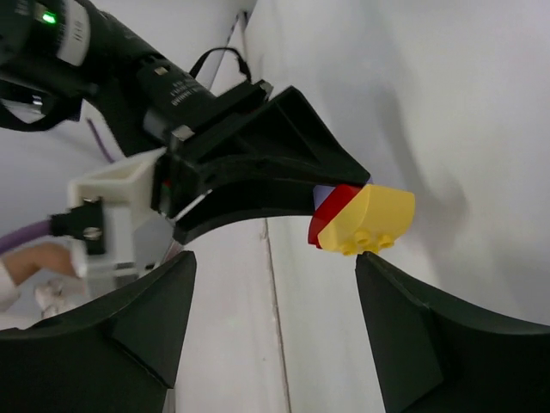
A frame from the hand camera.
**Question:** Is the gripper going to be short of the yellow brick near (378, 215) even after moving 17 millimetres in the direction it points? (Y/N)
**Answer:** Y

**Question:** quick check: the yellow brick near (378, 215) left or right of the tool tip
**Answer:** With respect to the fingers, the yellow brick near (378, 215) is located on the right.

